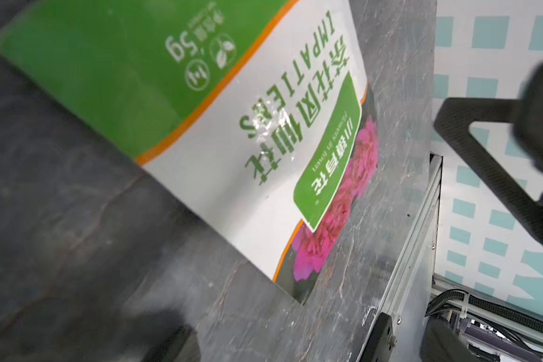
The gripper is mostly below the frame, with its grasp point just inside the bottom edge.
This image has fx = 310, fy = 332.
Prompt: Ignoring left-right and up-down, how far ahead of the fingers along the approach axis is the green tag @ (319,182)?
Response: 63 millimeters.

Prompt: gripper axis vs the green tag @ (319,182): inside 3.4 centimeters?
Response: Yes.

